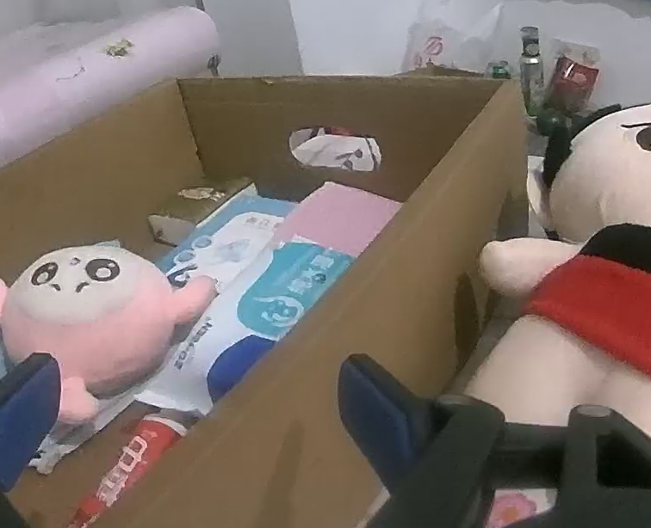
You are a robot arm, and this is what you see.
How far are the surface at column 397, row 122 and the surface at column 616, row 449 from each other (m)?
approximately 0.349 m

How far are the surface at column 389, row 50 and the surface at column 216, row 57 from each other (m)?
approximately 0.726 m

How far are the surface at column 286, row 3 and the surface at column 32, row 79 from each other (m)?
approximately 0.707 m

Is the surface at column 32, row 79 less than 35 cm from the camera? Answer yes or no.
no

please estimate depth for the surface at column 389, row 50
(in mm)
approximately 1697 mm

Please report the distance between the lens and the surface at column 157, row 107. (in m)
approximately 0.475 m

